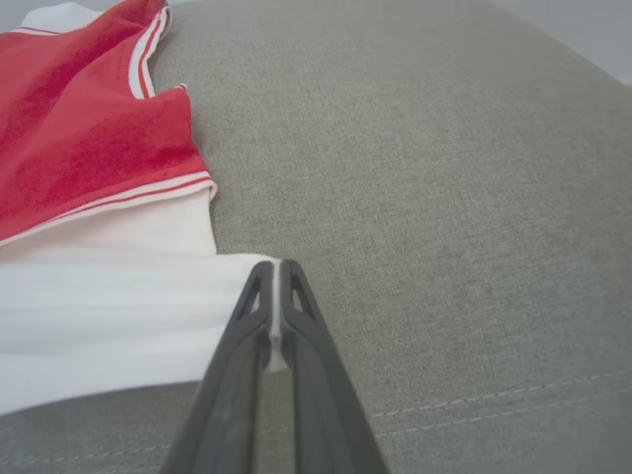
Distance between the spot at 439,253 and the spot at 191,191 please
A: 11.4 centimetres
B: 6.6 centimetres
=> A
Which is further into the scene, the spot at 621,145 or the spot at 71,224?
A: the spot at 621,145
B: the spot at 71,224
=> A
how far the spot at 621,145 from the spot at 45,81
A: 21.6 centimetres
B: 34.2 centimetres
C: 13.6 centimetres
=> B
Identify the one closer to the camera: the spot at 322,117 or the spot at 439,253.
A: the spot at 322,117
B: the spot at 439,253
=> B
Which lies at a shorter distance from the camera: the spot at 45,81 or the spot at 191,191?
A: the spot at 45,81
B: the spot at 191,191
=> B
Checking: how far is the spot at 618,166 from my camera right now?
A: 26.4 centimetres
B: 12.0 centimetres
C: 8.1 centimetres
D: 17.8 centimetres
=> D
